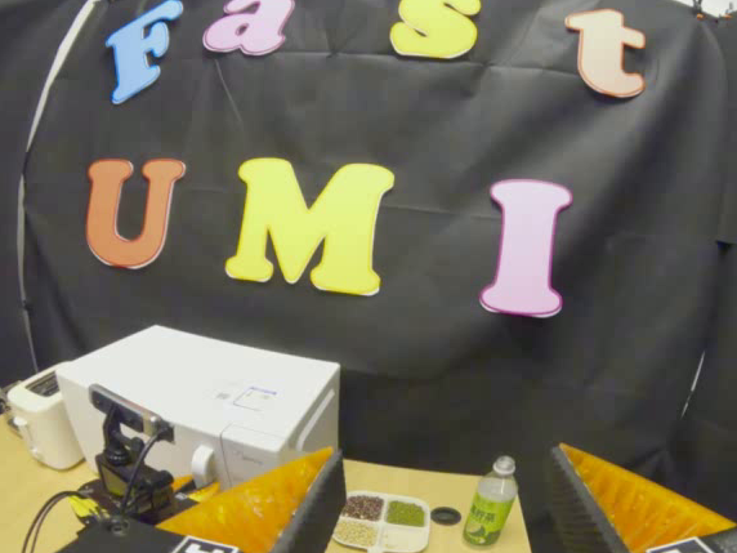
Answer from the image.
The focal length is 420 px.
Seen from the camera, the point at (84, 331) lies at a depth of 39.3 inches.
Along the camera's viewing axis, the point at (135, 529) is 2.8 inches out.
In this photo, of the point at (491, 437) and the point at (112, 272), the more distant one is the point at (112, 272).
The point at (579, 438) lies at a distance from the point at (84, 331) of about 54.1 inches.
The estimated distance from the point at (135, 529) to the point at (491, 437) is 35.3 inches.
